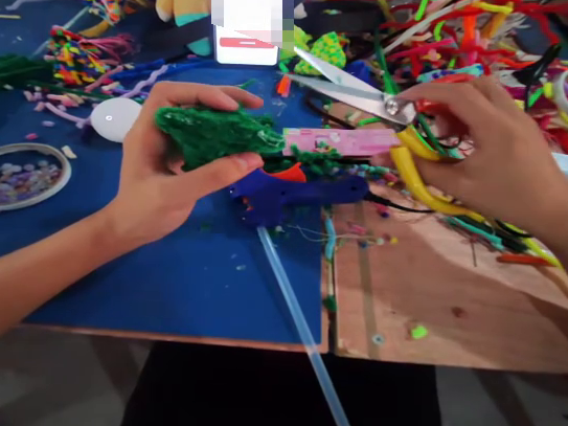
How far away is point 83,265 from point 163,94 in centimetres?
14.0

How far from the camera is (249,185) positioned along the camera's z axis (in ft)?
0.89

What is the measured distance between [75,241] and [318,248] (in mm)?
168

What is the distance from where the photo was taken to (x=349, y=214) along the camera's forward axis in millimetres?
295

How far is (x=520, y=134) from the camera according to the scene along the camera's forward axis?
0.18m

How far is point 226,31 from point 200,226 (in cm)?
29.0

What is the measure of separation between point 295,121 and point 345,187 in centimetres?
11.9

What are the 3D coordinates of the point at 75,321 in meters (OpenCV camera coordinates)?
(-0.142, 0.097, 0.241)

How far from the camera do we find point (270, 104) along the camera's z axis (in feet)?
1.11

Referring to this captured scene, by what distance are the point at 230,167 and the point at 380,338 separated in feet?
0.62

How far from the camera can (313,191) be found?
268mm

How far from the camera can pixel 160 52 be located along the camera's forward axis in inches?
14.62

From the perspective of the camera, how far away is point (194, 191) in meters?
0.16

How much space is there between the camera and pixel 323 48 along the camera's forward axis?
0.33 metres

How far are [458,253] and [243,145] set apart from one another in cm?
22.2

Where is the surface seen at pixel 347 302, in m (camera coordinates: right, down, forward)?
(0.044, 0.081, 0.264)

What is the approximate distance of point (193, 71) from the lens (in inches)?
13.68

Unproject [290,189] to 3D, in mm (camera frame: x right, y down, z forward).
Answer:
(5, -25, 266)
